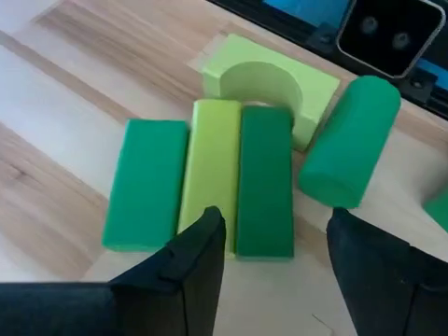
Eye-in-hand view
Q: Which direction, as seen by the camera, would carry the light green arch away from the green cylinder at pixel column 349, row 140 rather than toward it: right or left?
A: left
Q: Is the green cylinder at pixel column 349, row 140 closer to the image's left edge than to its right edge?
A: no
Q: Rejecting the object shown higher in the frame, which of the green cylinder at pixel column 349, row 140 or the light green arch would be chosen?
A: the green cylinder
